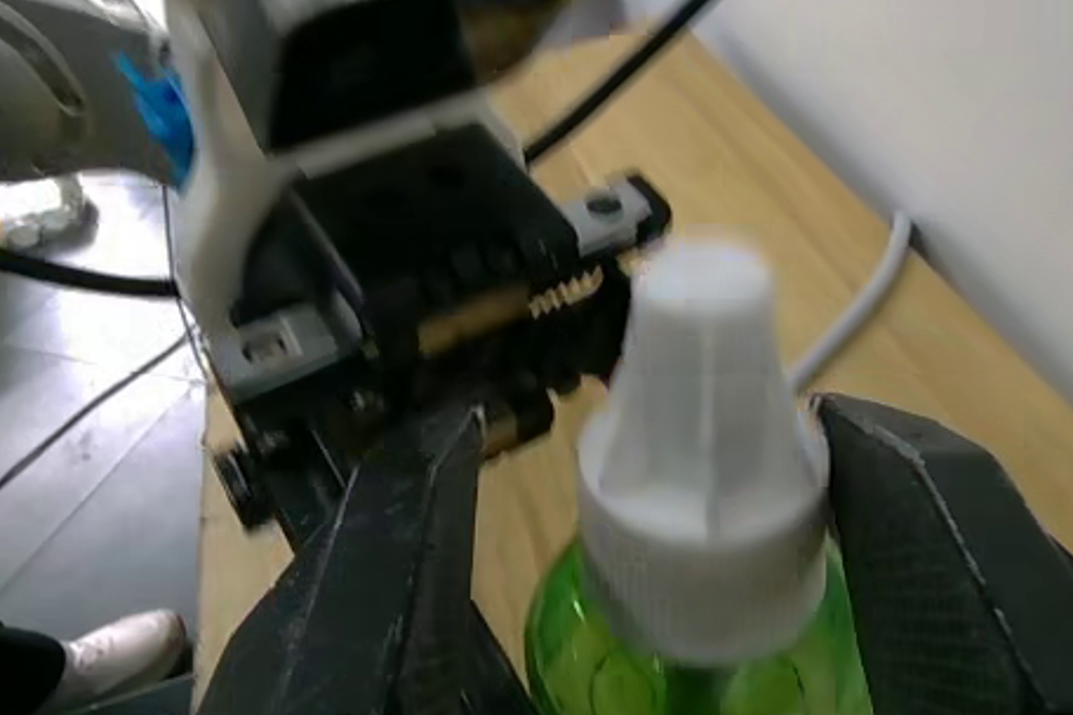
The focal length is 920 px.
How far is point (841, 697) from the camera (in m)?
0.105
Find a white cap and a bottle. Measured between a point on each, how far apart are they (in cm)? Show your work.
White cap: pixel (700, 455), depth ≈ 8.7 cm
Bottle: pixel (695, 671), depth ≈ 10.1 cm
Offset across the image ≈ 2.6 cm
Depth offset = 10.1 - 8.7 = 1.4 cm
Total distance = sqrt(offset across the image^2 + depth offset^2) = sqrt(2.6^2 + 1.4^2) = 3.0 cm
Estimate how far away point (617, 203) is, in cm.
14.6
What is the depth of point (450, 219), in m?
0.132
